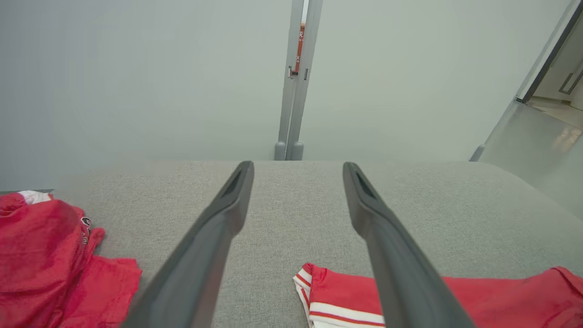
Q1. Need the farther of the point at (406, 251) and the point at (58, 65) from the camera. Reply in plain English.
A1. My answer is the point at (58, 65).

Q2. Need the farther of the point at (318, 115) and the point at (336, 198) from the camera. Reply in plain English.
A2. My answer is the point at (318, 115).

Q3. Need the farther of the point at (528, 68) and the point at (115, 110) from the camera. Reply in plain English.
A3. My answer is the point at (528, 68).

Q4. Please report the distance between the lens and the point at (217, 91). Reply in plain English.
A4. Estimated at 672 millimeters.

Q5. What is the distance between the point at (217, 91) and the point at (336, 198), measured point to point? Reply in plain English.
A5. About 489 millimeters apart.

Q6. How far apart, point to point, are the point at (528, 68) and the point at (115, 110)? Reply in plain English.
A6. Roughly 1504 millimeters in a straight line.

